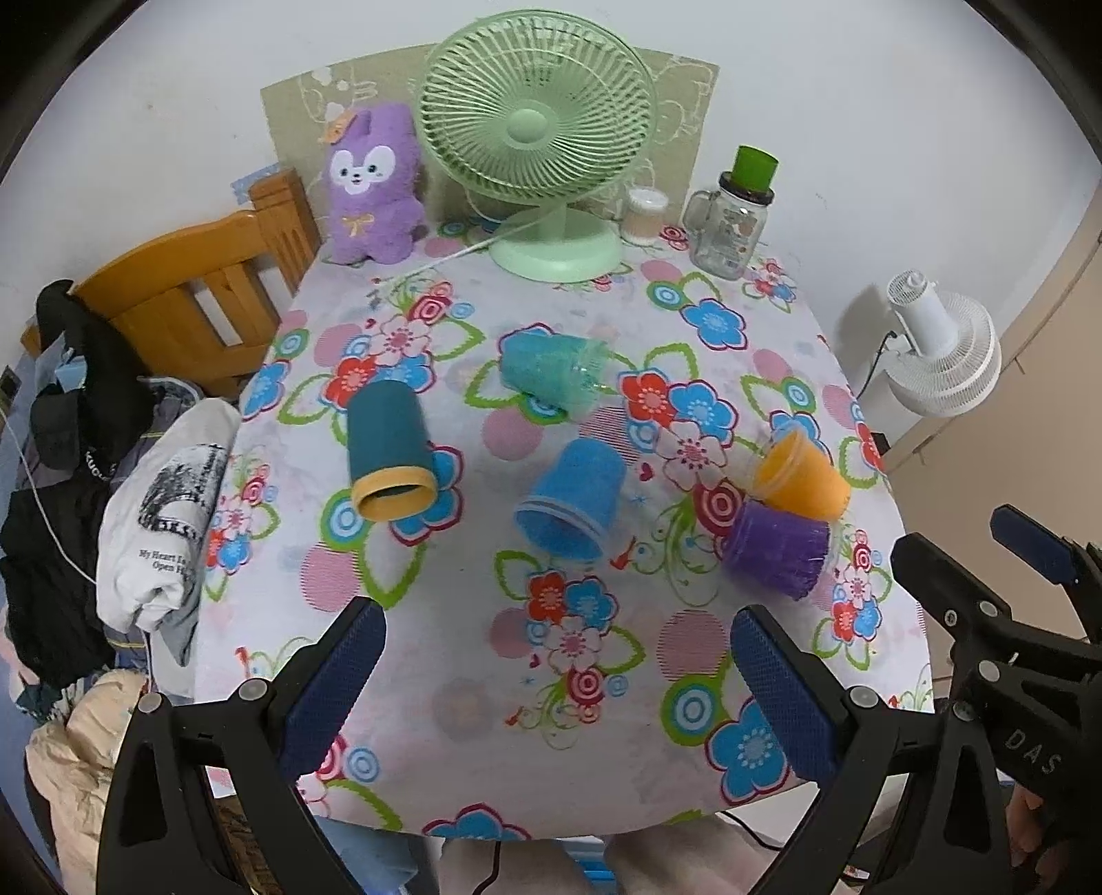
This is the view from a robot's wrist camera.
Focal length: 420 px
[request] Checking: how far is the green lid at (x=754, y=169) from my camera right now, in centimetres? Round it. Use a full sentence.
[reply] In this image, the depth of the green lid at (x=754, y=169) is roughly 36 cm.
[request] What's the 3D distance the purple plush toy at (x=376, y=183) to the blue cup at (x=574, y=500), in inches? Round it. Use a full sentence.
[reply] distance from the purple plush toy at (x=376, y=183) to the blue cup at (x=574, y=500) is roughly 18 in
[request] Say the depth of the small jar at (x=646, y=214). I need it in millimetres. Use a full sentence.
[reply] From where the picture was taken, the small jar at (x=646, y=214) is about 476 mm away.
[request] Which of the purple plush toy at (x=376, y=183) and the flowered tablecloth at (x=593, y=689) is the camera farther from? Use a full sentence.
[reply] As for the purple plush toy at (x=376, y=183) and the flowered tablecloth at (x=593, y=689), the farther away is the purple plush toy.
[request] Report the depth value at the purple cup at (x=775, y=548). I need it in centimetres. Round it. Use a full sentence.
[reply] From where the picture was taken, the purple cup at (x=775, y=548) is about 28 cm away.
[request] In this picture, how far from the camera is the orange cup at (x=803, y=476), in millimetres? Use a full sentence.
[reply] The distance between the lens and the orange cup at (x=803, y=476) is 299 mm.
